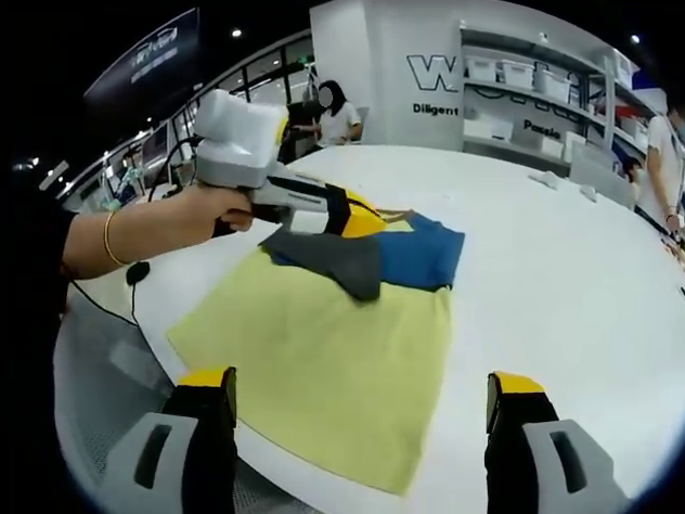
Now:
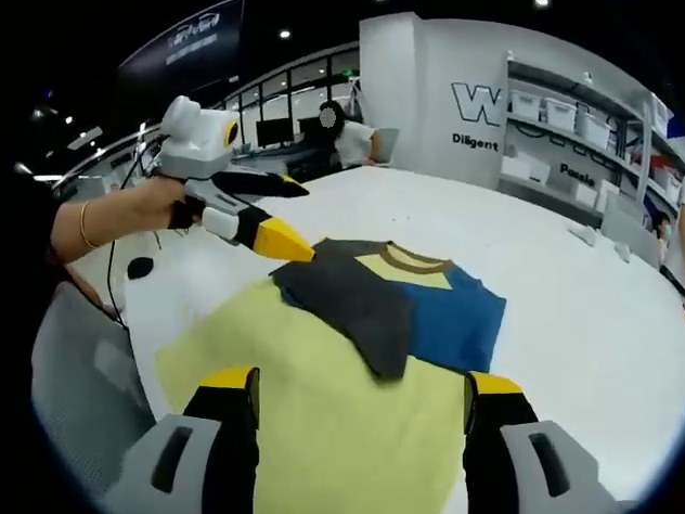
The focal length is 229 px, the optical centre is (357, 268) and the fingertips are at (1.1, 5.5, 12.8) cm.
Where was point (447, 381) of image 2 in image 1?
[417, 297]
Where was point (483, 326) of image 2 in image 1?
[445, 255]
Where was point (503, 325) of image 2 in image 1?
[463, 254]
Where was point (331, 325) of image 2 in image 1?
[315, 272]
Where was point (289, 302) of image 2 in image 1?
[279, 262]
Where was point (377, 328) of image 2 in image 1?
[353, 265]
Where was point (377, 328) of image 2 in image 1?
[353, 266]
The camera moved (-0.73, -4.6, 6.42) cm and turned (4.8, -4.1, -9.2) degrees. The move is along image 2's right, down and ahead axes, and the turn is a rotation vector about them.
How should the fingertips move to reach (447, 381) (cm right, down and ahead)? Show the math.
Same point in image 1: (417, 297)
Lens distortion: too large to triangulate
Depth by eye ≈ 20.8 cm
Right of the camera ≈ 9.5 cm
Down from the camera ≈ 11.9 cm
Offset = (right, down, depth) − fingertips = (9.5, 11.9, 20.8) − (1.1, 5.5, 12.8) = (8.4, 6.4, 8.0) cm
Would closing now pinch that exact spot? no
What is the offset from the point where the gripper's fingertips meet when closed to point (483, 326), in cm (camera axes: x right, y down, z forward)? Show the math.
Same point in image 1: (445, 255)
Lens distortion: too large to triangulate
Depth by eye ≈ 25.8 cm
Right of the camera ≈ 16.4 cm
Down from the camera ≈ 7.6 cm
Offset = (right, down, depth) − fingertips = (16.4, 7.6, 25.8) − (1.1, 5.5, 12.8) = (15.3, 2.1, 13.0) cm
Would closing now pinch that exact spot? no
